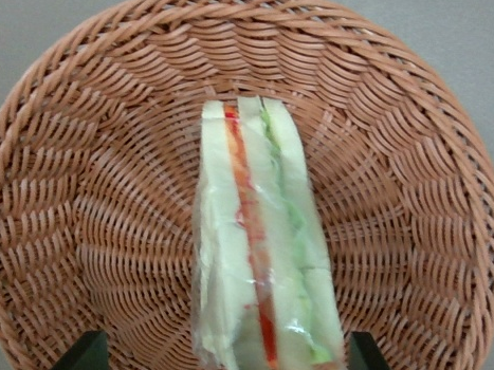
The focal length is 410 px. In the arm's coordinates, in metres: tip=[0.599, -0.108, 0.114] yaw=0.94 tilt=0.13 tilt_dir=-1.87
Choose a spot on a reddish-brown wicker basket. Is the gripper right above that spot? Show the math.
Reddish-brown wicker basket: at (28, 160)
Spot straight below the gripper: (232, 335)
Gap right in the picture ≈ -0.129 m
Gap up in the picture ≈ 0.064 m
Picture right, in the arm's axes = (cos(yaw), sin(yaw)) = (cos(0.94), sin(0.94)) = (0.590, 0.808)
Picture up, in the arm's axes = (-sin(yaw), cos(yaw)) = (-0.808, 0.590)
Move = gap right × picture right + gap up × picture up = -0.129 × (0.590, 0.808) + 0.064 × (-0.808, 0.590) = (-0.128, -0.066) m
Goal = tip + move = (0.599, -0.108) + (-0.128, -0.066) = (0.471, -0.174) m
Distance to move = √((-0.128)² + (-0.066)²) = 0.144 m
Lined up (within 0.02 m)? 0.144 ≥ 0.02, so no
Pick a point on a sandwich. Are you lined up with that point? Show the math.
Sandwich: at (259, 265)
Spot straight below the gripper: (232, 335)
Gap right in the picture ≈ 0.010 m
Gap up in the picture ≈ 0.027 m
Picture right, in the arm's axes = (cos(yaw), sin(yaw)) = (cos(0.94), sin(0.94)) = (0.590, 0.808)
Picture up, in the arm's axes = (-sin(yaw), cos(yaw)) = (-0.808, 0.590)
Move = gap right × picture right + gap up × picture up = 0.010 × (0.590, 0.808) + 0.027 × (-0.808, 0.590) = (-0.016, 0.024) m
Goal = tip + move = (0.599, -0.108) + (-0.016, 0.024) = (0.583, -0.084) m
Distance to move = √((-0.016)² + 0.024²) = 0.029 m
Lined up (within 0.02 m)? 0.029 ≥ 0.02, so no
